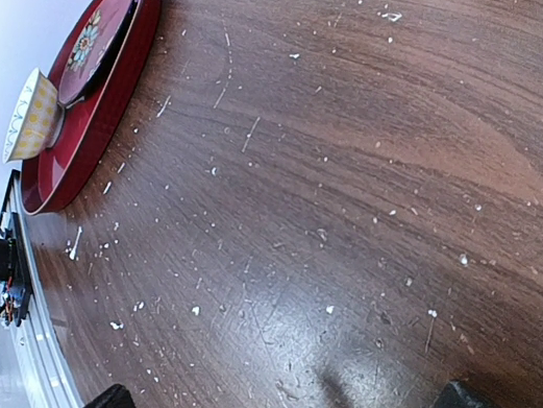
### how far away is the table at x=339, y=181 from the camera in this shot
Its depth is about 131 mm.

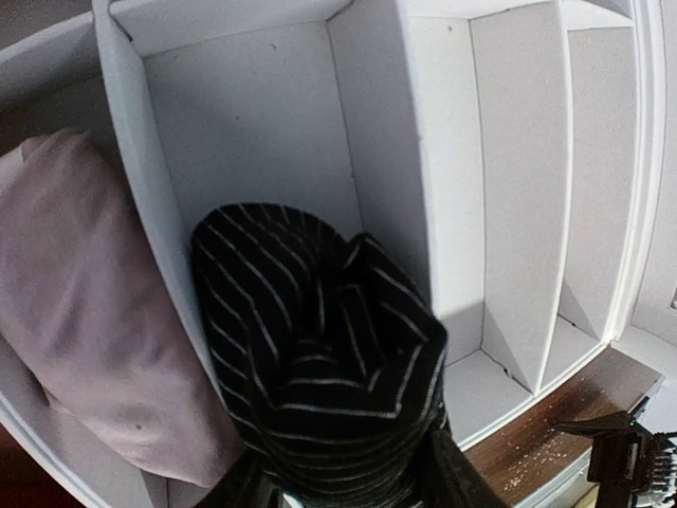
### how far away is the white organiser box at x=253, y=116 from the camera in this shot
Its depth is about 98 mm.

